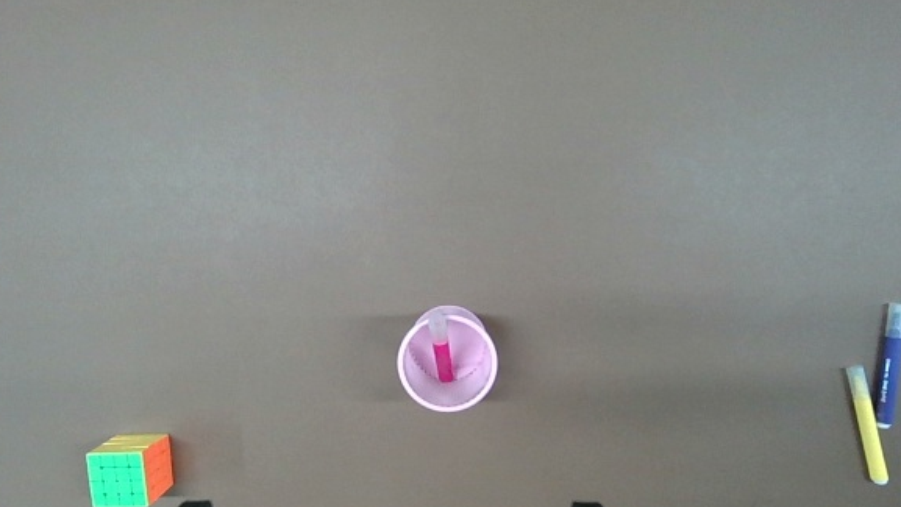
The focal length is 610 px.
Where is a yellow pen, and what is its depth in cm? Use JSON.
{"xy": [858, 379], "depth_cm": 62.0}
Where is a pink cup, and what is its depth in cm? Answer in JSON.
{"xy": [473, 351], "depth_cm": 62.3}
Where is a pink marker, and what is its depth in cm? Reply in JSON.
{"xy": [438, 325], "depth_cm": 53.1}
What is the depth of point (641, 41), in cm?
59.9
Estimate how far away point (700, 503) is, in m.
0.652
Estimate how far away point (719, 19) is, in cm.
59.3
